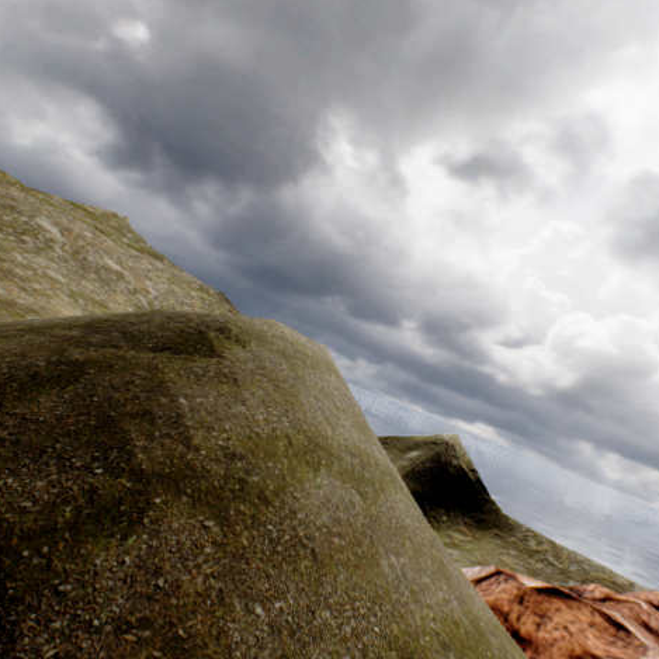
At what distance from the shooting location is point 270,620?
5.45 meters

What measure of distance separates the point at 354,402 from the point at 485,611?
5.76 meters

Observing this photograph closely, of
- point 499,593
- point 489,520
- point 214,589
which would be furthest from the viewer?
point 489,520

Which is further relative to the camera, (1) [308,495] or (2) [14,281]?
(2) [14,281]

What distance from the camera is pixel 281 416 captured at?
843 centimetres

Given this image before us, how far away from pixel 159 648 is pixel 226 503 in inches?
71.5

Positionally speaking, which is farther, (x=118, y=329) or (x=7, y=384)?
(x=118, y=329)

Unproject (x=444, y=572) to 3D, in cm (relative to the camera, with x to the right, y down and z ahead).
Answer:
(239, 500, 914)

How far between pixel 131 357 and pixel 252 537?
4182mm

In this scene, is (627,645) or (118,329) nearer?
(118,329)

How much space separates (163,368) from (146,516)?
303 centimetres

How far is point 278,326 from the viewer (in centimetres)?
1169

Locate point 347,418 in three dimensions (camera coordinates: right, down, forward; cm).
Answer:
(47, 213, 1077)

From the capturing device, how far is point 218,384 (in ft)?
27.2

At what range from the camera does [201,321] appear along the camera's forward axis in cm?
1026

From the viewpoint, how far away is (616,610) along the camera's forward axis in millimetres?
13472

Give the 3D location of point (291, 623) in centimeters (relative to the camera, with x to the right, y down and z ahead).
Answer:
(-44, 358, 558)

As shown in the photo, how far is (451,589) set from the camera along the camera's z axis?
885cm

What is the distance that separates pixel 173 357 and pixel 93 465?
9.55 ft

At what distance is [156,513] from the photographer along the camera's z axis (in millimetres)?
5798

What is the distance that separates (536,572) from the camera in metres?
22.3

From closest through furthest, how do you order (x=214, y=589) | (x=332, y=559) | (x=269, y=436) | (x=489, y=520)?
1. (x=214, y=589)
2. (x=332, y=559)
3. (x=269, y=436)
4. (x=489, y=520)

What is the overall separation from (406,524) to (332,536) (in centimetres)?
270
